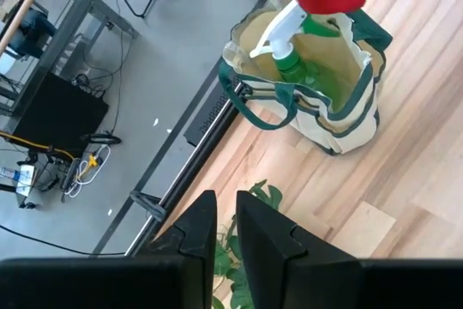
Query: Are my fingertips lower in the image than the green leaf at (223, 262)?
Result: no
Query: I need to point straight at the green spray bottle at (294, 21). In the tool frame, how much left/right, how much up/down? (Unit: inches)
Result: 3.8 inches to the right, 3.7 inches up
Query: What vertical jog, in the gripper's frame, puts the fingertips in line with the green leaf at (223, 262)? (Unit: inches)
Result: 6.8 inches down
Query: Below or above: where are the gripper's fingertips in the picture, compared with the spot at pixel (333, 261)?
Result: above
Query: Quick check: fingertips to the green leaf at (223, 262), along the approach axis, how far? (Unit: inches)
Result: 6.7 inches
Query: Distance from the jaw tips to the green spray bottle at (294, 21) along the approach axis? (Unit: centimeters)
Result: 25.6 centimeters
